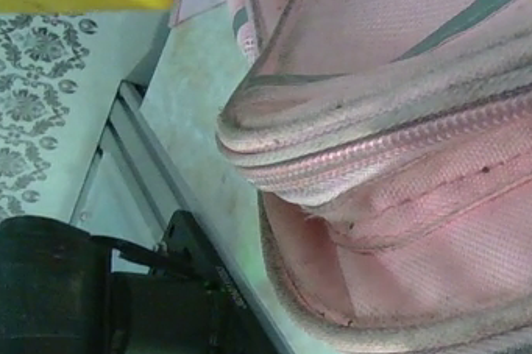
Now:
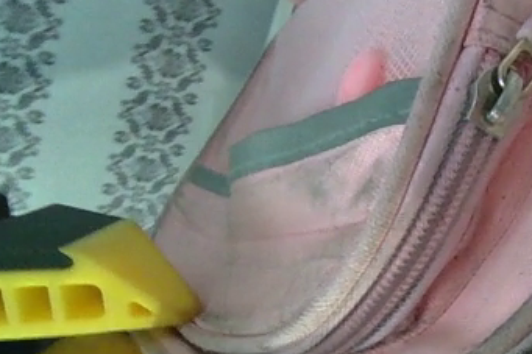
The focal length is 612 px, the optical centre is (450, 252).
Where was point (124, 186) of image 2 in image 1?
[15, 64]
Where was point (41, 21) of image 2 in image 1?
out of view
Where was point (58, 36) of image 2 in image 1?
out of view
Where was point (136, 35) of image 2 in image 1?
out of view
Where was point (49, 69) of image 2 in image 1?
out of view
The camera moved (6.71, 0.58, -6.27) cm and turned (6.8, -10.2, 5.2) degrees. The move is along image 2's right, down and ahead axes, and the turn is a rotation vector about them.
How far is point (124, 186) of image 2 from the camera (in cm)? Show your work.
In image 1: (15, 64)
Lens distortion: too large to triangulate
Depth: about 65.9 cm
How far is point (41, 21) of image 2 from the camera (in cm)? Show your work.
In image 1: out of view, so can't triangulate
Depth: about 56.1 cm
